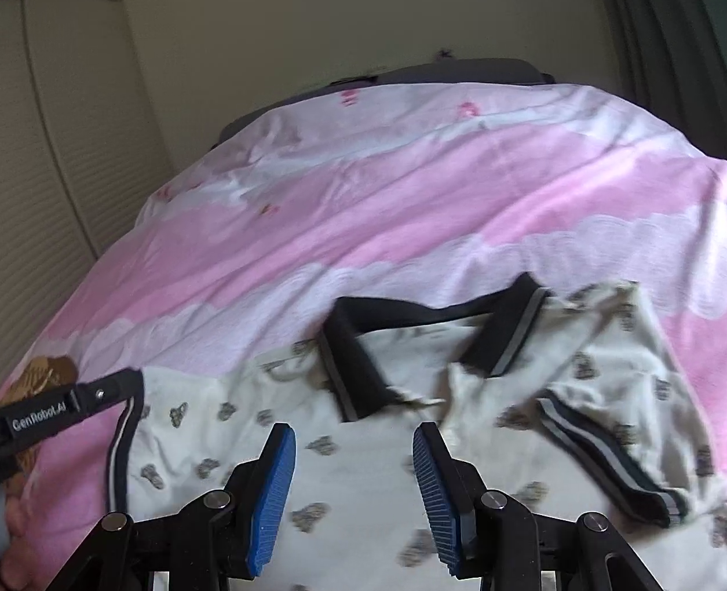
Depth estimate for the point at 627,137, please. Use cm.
About 44.8 centimetres from the camera.
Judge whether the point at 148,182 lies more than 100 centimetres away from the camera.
Yes
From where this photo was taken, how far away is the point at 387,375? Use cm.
It's roughly 25.4 centimetres from the lens.
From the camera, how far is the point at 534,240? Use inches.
I'd estimate 11.6 inches.
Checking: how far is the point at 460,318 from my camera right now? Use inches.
It's roughly 10.4 inches from the lens.
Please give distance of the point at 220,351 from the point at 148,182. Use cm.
Looks like 197.9 centimetres.
